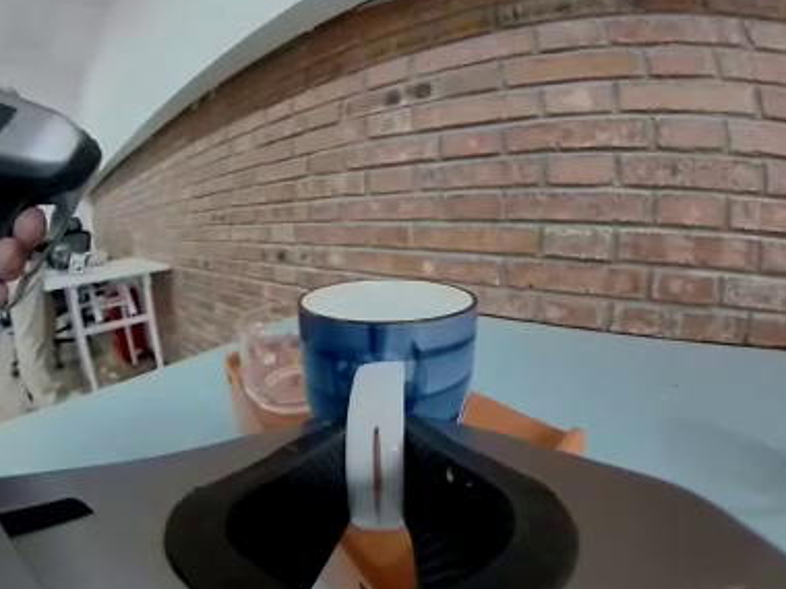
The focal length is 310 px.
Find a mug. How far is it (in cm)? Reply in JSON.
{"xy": [389, 348], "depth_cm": 11.3}
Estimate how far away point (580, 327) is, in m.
0.467
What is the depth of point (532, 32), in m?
0.425
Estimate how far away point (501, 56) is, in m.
0.465
